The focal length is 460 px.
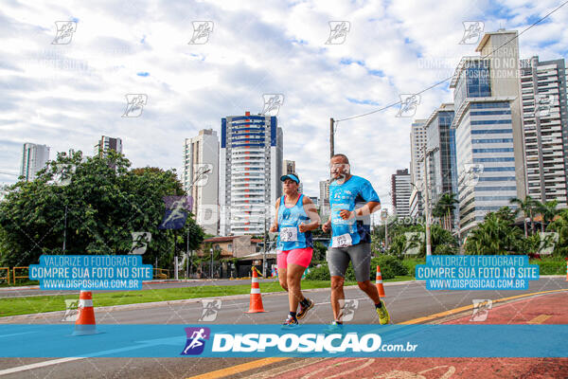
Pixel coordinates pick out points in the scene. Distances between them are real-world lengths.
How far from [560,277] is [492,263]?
4129 millimetres

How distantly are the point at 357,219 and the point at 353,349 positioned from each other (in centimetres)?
152

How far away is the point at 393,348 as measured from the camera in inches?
151

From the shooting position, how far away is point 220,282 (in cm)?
2723

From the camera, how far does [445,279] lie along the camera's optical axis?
19.6 metres

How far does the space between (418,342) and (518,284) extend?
53.8 feet

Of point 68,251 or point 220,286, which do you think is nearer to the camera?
point 220,286

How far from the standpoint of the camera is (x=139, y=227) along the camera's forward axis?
2975 cm

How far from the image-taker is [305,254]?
543 centimetres

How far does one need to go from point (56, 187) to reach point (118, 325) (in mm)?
23276

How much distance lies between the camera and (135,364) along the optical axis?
3.74m

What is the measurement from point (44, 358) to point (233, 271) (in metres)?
56.6

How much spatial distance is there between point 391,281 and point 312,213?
56.7 ft

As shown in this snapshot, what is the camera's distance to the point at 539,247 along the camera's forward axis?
48156mm

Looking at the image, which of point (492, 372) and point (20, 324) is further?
point (20, 324)

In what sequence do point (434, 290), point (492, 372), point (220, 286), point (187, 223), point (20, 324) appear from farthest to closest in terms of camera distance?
point (187, 223)
point (220, 286)
point (434, 290)
point (20, 324)
point (492, 372)

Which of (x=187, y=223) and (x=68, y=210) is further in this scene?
(x=187, y=223)

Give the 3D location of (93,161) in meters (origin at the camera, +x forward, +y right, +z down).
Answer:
(29.50, -12.31, -1.80)

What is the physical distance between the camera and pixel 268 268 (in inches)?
2477

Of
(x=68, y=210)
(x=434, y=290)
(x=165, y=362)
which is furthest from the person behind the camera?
(x=68, y=210)

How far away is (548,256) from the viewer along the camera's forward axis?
45.3m

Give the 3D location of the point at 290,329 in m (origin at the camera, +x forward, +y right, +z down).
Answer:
(5.07, 0.07, 1.55)

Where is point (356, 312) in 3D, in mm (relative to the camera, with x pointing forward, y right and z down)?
(7289, 1154, 1954)
